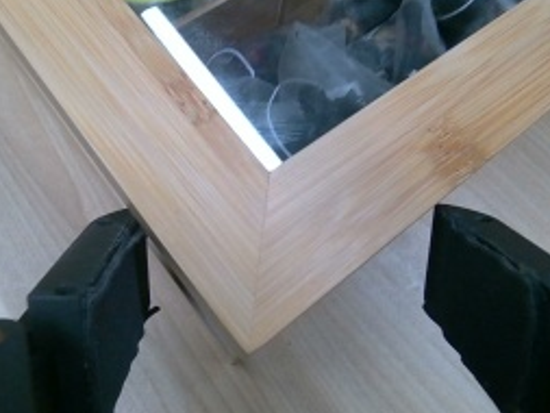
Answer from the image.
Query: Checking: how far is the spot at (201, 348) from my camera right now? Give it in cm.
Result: 17.0 cm
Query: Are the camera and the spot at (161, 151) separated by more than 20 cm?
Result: No
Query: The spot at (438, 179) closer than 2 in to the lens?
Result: No
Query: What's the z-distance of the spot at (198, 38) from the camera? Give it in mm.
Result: 136 mm
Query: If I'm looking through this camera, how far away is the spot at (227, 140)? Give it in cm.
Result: 10.0 cm
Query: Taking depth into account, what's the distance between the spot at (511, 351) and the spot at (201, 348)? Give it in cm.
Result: 11.8 cm
